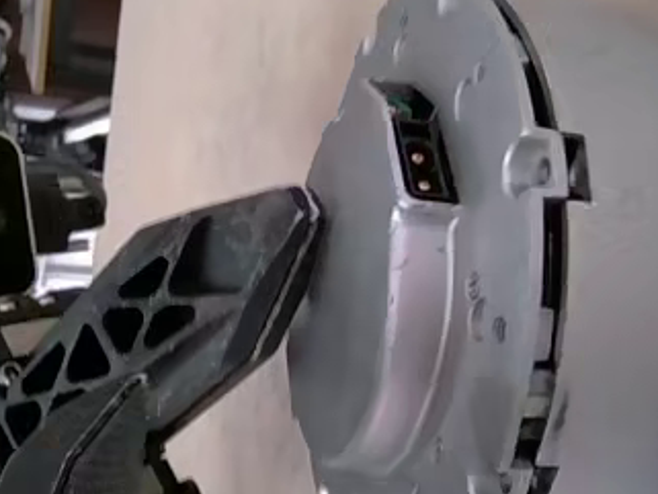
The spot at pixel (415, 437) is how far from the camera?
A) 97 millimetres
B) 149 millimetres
A
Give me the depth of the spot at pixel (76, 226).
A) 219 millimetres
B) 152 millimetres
A
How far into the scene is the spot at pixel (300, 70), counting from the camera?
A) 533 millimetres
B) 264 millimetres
B
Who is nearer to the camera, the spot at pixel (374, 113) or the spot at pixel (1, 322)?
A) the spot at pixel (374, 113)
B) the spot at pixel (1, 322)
A
